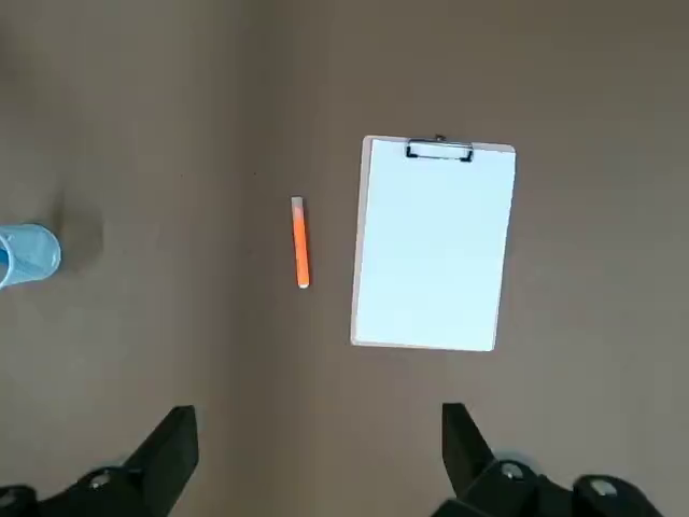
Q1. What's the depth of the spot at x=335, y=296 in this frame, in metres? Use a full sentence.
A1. The z-distance from the camera to the spot at x=335, y=296 is 0.624m.

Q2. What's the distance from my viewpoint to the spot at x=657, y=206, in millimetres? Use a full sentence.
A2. Along the camera's viewing axis, the spot at x=657, y=206 is 622mm out.

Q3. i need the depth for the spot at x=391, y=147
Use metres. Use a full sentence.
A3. The spot at x=391, y=147 has a depth from the camera of 0.597m.

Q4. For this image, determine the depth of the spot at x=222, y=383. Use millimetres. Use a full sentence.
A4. The z-distance from the camera to the spot at x=222, y=383 is 633mm.

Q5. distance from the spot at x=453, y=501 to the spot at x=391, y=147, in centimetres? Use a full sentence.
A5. distance from the spot at x=453, y=501 to the spot at x=391, y=147 is roughly 56.1cm

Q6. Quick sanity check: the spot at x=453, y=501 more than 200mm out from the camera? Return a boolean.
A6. False

